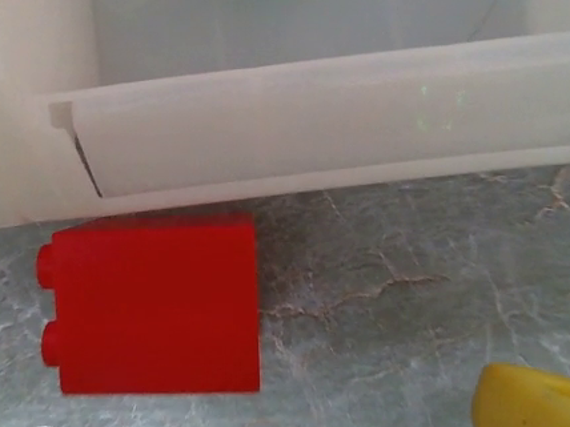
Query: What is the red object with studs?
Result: A toy building brick
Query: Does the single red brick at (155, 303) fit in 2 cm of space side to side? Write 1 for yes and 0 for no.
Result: 0
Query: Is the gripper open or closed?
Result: Can't tell from this view
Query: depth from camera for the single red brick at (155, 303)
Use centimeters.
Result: 9.6 cm.
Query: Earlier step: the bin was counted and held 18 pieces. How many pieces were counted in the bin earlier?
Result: 18 pieces
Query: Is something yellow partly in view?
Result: Yes, a yellow object is partly visible at the bottom right.
